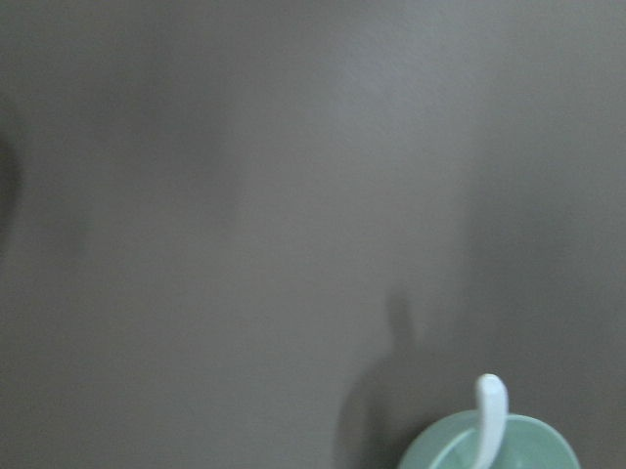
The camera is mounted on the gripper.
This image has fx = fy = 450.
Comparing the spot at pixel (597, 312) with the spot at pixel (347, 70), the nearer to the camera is the spot at pixel (347, 70).
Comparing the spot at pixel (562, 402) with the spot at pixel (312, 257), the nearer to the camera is the spot at pixel (312, 257).
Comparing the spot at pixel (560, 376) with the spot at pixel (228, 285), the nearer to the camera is the spot at pixel (228, 285).
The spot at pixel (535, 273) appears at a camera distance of 34 cm.
